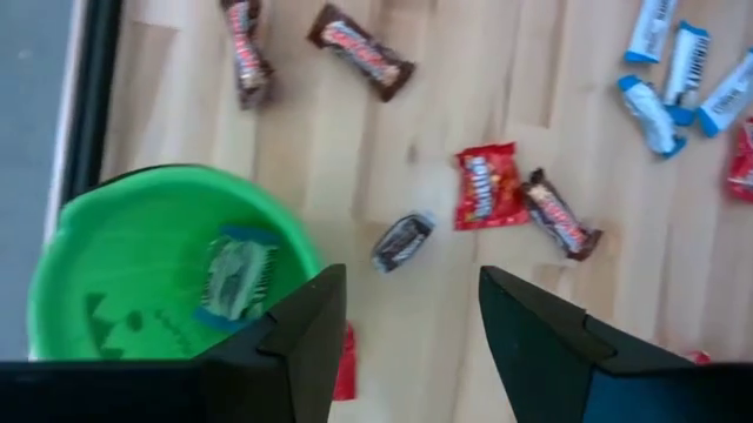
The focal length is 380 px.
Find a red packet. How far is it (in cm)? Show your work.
Position in the image: (490, 207)
Edge pixels: (483, 145), (492, 227)
Span in the image = √((492 - 483)² + (227 - 145)²) = 82 px
Physical span ≈ 7.6 cm
Distance from the camera = focal length × physical span / span in the image = 380 × 7.6 / 82 = 35.2 cm
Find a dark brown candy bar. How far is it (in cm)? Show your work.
Position in the image: (338, 35)
Edge pixels: (316, 21), (403, 85)
Span in the image = √((403 - 316)² + (85 - 21)²) = 108 px
Physical span ≈ 9.3 cm
Distance from the camera = focal length × physical span / span in the image = 380 × 9.3 / 108 = 32.7 cm
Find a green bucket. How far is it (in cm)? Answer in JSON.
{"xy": [124, 264], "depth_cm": 26.3}
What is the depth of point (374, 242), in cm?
35.3
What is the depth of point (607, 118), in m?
0.362
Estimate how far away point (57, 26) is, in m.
0.343
